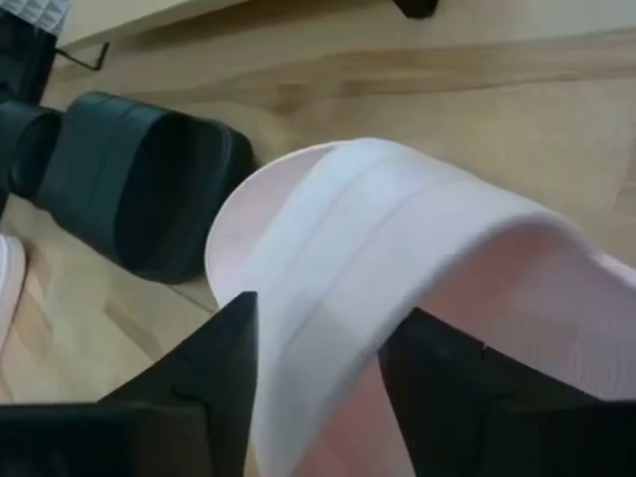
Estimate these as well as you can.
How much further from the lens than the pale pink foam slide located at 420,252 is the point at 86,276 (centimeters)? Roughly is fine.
25 centimetres.
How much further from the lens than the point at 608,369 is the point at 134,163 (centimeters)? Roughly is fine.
11 centimetres.
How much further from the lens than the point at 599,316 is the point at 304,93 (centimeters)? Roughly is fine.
10 centimetres.
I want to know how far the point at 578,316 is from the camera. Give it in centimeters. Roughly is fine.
12 centimetres.
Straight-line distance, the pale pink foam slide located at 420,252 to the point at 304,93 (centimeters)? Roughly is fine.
15 centimetres.
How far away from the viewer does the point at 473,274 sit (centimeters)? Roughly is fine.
13 centimetres.
